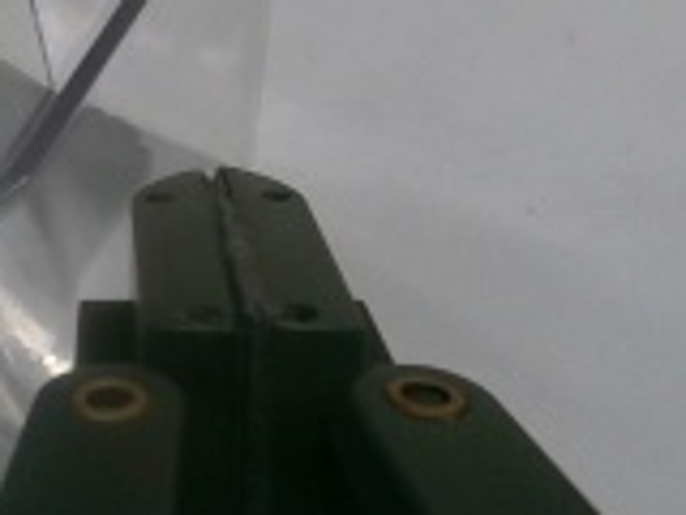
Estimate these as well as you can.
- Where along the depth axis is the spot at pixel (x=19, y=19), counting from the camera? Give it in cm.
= 17
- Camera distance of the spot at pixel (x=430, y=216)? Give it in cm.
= 17
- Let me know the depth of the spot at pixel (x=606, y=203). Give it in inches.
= 7
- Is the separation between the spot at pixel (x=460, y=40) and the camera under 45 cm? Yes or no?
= yes
